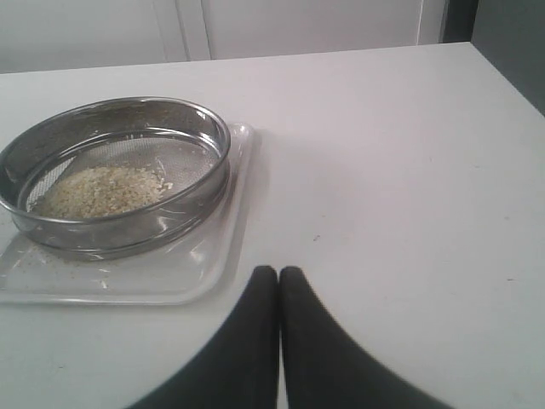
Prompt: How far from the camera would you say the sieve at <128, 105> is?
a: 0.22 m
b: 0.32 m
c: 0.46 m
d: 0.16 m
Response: c

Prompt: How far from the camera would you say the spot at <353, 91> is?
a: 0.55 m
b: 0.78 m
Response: a

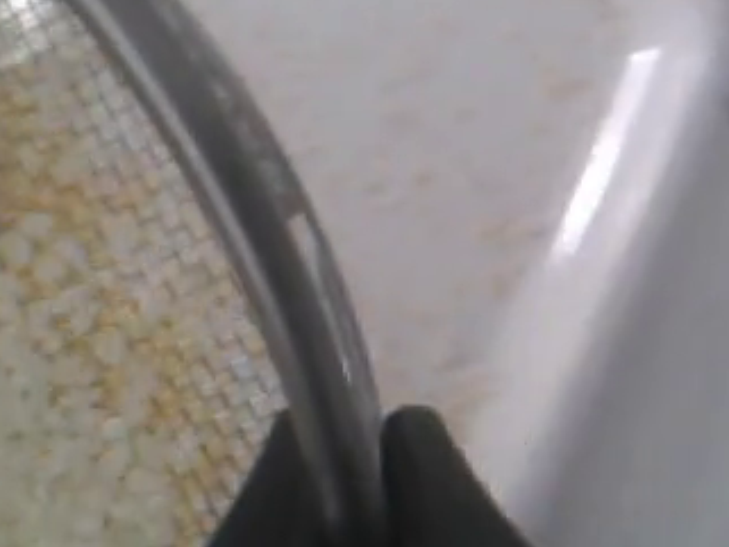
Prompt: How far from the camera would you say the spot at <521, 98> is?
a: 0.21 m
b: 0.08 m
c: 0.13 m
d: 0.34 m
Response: a

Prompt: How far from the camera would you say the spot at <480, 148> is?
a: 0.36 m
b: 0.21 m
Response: b

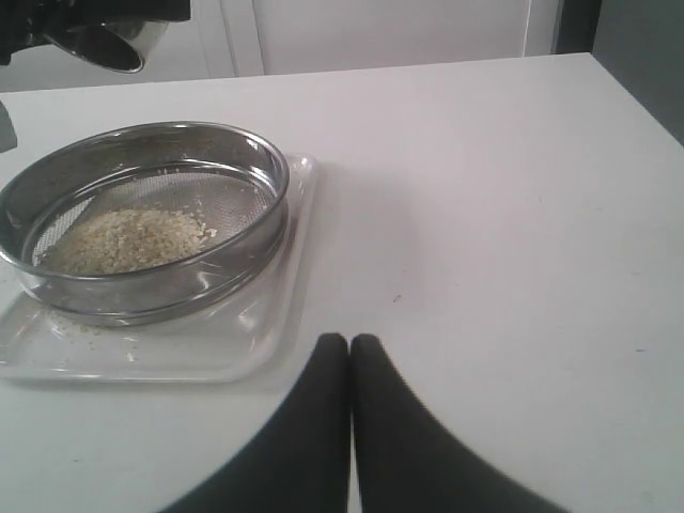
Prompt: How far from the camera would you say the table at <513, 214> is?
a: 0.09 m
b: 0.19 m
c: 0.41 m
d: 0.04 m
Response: c

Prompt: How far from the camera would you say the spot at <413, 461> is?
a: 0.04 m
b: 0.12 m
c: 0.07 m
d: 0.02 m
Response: c

